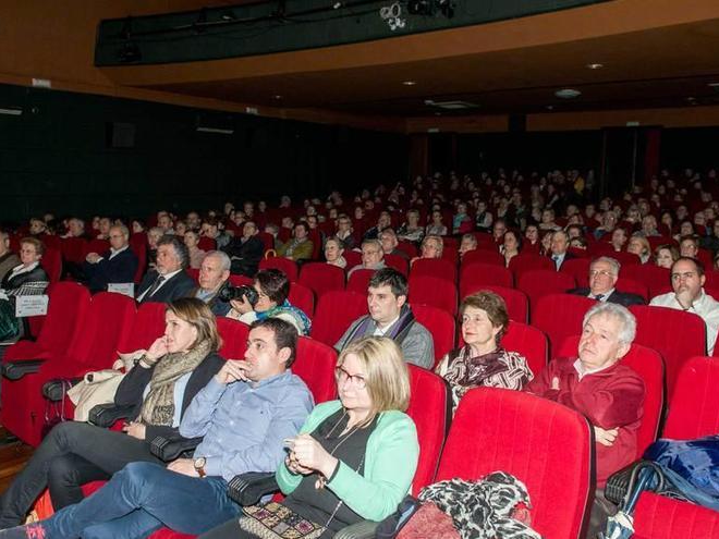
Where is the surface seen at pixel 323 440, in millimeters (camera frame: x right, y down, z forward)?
(-115, 541, 2212)

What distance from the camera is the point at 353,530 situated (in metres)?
1.88

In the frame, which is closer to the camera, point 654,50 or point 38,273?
point 38,273

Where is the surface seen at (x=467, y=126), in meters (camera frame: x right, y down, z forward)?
(2.76, -3.64, 17.76)

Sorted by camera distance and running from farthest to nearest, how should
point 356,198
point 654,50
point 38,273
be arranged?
point 356,198
point 654,50
point 38,273

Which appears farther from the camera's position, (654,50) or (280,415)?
(654,50)

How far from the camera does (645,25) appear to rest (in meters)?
6.47

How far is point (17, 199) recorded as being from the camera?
10765 mm

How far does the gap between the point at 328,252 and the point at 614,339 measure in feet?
12.0

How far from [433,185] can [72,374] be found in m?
14.1

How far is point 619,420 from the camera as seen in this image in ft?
7.52

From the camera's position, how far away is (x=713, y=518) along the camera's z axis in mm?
1972

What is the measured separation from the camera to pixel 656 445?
2.25 m

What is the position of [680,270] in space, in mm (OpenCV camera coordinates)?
(1835, 7, 3959)

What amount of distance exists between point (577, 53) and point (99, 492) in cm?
724

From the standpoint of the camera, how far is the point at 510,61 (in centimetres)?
852

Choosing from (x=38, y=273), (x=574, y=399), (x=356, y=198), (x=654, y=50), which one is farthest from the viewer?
(x=356, y=198)

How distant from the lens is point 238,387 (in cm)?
265

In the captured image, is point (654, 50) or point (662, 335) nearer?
point (662, 335)

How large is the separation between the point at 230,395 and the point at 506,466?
1093 millimetres

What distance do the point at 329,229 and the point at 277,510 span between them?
7.93 m

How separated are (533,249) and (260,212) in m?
6.33

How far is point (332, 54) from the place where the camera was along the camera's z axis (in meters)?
9.07
